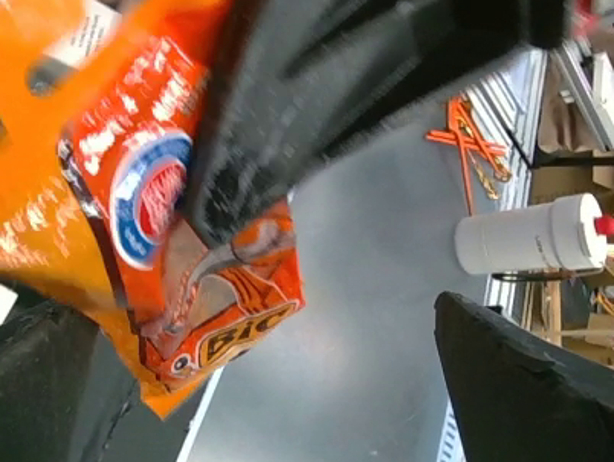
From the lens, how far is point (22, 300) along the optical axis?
347mm

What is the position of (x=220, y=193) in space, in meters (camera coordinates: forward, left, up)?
(0.112, 0.016, 0.007)

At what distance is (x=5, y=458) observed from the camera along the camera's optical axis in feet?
0.304

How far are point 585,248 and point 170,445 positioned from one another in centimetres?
50.1

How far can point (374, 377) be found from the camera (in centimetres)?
61.3

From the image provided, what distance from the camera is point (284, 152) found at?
12.0 centimetres

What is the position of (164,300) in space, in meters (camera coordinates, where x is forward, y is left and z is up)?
(0.113, 0.027, -0.013)

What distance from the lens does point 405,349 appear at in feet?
2.170

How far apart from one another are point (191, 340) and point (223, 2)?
6.8cm

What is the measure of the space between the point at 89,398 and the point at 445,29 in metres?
0.336

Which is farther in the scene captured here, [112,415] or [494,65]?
[112,415]

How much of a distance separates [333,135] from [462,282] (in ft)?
2.256

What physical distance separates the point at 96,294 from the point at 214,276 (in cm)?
3.2

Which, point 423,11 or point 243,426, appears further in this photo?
point 243,426

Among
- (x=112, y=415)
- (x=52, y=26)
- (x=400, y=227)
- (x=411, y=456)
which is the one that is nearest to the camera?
(x=52, y=26)

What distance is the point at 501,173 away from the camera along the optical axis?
919 millimetres

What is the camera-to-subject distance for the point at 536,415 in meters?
0.095

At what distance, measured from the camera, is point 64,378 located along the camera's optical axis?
0.119 metres

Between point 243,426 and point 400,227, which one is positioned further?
point 400,227

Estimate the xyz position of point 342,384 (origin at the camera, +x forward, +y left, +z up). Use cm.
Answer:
(57.2, -3.4, -14.6)

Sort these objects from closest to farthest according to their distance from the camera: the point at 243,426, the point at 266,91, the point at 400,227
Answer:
the point at 266,91 < the point at 243,426 < the point at 400,227

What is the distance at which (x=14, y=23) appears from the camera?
0.274 ft

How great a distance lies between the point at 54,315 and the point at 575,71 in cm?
131.1
